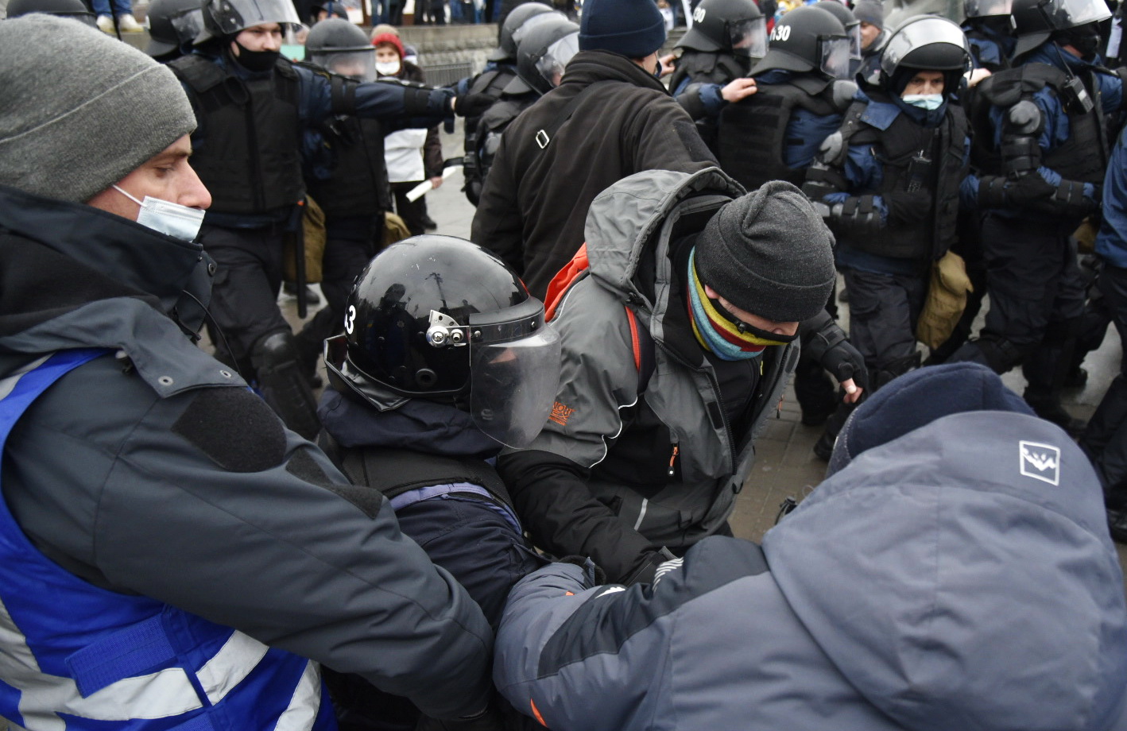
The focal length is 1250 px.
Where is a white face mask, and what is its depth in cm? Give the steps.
Pixel: (168, 216)
Endpoints: (114, 188), (199, 229)
Size in pixels = sqrt((199 - 114)**2 + (229 - 188)**2) = 94 px
Physical size ~ 12.6 cm
Distance from the camera = focal length * physical size / size in pixels = 1250 * 12.6 / 94 = 167.6 cm
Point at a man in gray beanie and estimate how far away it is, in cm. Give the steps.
Pixel: (670, 364)
Endpoints: (585, 553), (768, 185)
Size in pixels = sqrt((768 - 585)**2 + (553 - 185)**2) = 411 px
Physical size ~ 71.9 cm
Distance from the camera = focal length * physical size / size in pixels = 1250 * 71.9 / 411 = 218.7 cm
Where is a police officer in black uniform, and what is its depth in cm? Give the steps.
Pixel: (441, 421)
Endpoints: (427, 729), (447, 239)
Size in pixels = sqrt((447 - 427)**2 + (729 - 239)**2) = 490 px
Physical size ~ 73.4 cm
Distance from the camera = focal length * physical size / size in pixels = 1250 * 73.4 / 490 = 187.2 cm
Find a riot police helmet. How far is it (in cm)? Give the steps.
Pixel: (449, 336)
Endpoints: (350, 295), (557, 383)
Size in pixels = sqrt((557 - 350)**2 + (383 - 295)**2) = 225 px
Physical size ~ 33.9 cm
Distance from the camera = focal length * physical size / size in pixels = 1250 * 33.9 / 225 = 188.3 cm
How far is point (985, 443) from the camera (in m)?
1.301
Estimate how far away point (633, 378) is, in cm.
217.0
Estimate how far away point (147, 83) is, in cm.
161.9
